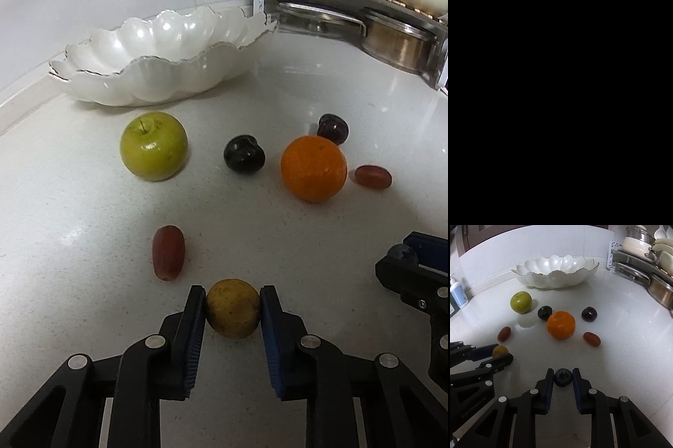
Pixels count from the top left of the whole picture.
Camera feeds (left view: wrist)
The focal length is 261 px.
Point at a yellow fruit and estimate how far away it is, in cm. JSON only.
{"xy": [233, 314], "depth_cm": 10.4}
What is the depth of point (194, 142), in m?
0.21
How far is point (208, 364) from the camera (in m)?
0.12
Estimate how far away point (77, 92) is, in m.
0.21
